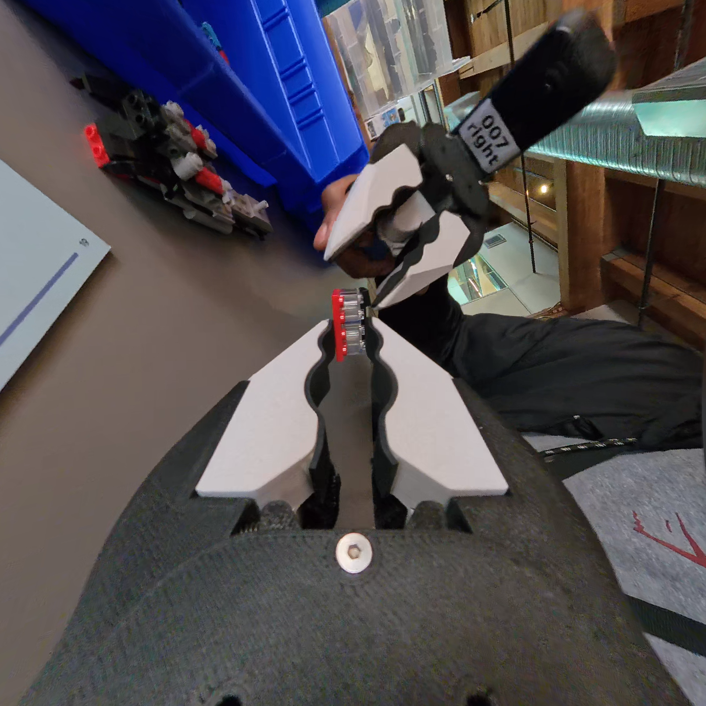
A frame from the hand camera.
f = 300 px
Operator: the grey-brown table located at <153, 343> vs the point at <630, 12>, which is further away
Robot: The point at <630, 12> is farther.
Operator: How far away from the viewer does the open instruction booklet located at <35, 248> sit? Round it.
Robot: Approximately 9 centimeters.
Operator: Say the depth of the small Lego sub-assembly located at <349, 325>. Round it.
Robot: That's 14 centimeters.
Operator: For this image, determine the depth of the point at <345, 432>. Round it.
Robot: Somewhere near 28 centimeters.
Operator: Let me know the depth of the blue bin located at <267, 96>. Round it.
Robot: The depth is 28 centimeters.
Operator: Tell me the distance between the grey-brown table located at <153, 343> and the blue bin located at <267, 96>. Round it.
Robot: Just about 28 centimeters.
